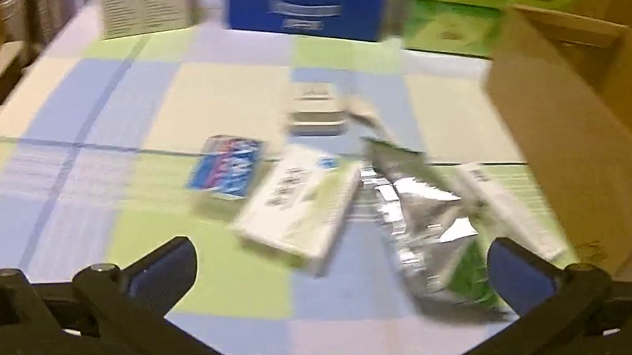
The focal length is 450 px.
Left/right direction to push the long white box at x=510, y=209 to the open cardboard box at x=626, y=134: right.
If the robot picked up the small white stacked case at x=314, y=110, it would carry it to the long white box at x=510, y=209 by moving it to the right in the frame.
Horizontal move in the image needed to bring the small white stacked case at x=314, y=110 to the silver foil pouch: right.
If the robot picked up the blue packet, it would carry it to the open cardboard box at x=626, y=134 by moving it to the right in the frame.
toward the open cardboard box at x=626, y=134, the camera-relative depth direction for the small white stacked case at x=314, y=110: closer
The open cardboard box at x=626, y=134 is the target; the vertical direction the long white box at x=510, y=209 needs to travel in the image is up.
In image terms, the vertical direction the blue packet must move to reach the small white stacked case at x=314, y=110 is up.
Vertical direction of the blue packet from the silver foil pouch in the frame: up
